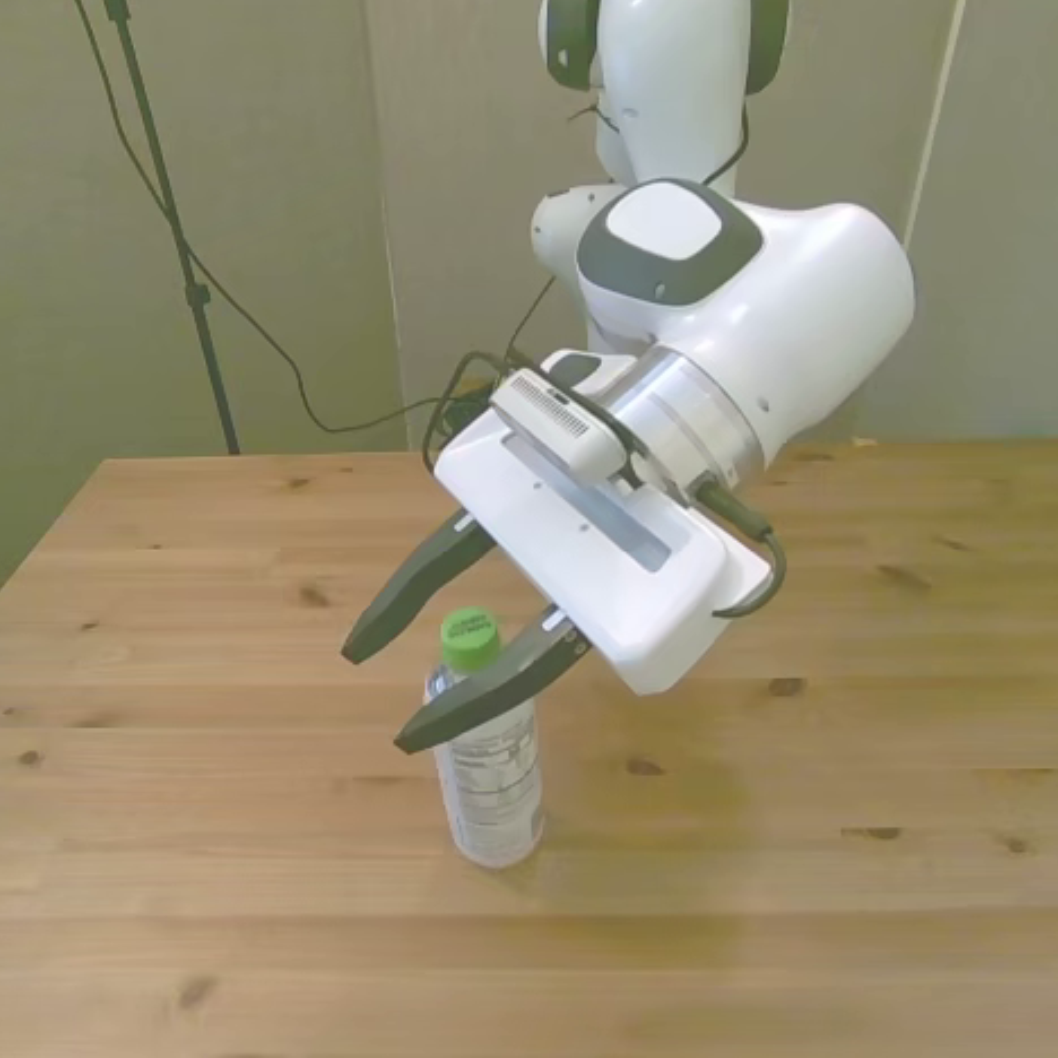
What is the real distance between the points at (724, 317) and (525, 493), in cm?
13.2
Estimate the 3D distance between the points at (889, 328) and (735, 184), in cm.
23.6
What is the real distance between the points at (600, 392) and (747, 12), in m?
0.32
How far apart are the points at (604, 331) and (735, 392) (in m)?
0.11
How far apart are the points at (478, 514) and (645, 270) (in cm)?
15.3
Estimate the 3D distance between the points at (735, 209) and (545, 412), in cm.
14.6
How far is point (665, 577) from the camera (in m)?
0.39
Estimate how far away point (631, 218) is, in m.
0.47
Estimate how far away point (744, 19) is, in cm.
58.0
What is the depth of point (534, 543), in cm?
43.3
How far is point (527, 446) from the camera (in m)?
0.48
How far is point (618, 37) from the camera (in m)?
0.60
